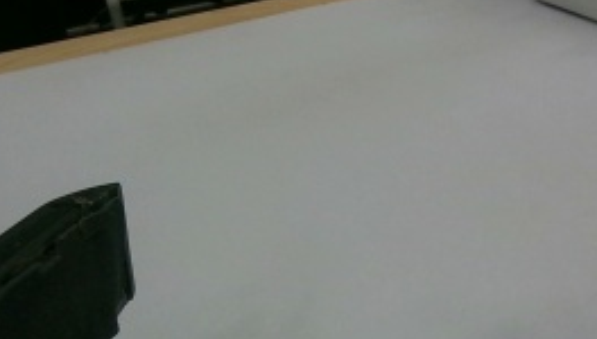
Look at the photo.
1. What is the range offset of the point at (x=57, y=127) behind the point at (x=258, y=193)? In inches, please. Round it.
My estimate is 2 inches.
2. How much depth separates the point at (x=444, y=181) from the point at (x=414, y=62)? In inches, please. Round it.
5 inches.
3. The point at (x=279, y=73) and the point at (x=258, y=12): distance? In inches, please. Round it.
About 7 inches.
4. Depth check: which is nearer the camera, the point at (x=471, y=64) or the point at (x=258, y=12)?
The point at (x=471, y=64), it seems.
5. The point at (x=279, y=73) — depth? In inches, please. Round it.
14 inches from the camera.
